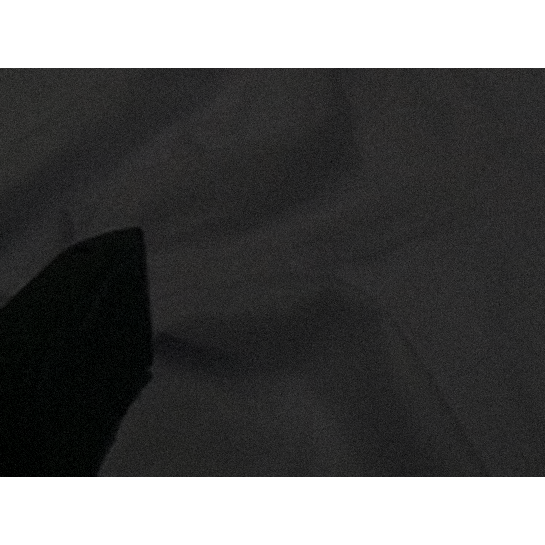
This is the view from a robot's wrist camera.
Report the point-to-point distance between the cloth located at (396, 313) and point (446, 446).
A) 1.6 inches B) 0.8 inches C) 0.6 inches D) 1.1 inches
A)
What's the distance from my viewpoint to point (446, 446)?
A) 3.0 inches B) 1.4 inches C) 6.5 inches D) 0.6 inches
C)
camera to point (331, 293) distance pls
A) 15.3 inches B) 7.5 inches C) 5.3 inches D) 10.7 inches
B)
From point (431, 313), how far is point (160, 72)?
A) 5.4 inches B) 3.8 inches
A)
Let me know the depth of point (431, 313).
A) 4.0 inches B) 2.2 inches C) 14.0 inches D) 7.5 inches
D)
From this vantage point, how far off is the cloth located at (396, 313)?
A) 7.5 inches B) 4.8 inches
A)
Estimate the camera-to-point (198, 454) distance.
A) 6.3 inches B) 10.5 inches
A)
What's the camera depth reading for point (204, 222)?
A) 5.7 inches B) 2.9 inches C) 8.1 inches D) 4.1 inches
C)
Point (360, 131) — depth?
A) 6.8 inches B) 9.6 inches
B)
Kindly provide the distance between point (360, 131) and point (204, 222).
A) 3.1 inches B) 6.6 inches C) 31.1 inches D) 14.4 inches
A)
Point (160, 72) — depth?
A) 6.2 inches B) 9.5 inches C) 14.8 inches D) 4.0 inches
B)
